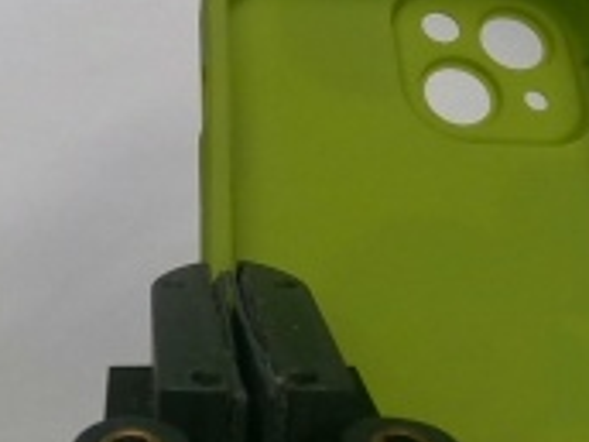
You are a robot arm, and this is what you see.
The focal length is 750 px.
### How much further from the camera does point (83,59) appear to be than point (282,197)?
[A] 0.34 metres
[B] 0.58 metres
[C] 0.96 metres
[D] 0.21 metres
D

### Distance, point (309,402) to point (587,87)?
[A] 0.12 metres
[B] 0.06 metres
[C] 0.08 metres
C

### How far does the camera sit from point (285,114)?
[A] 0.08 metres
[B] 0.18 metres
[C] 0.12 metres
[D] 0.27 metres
C

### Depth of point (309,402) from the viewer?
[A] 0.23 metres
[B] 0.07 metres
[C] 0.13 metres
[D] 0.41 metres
B

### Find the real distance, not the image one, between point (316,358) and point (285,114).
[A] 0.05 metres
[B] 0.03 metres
A

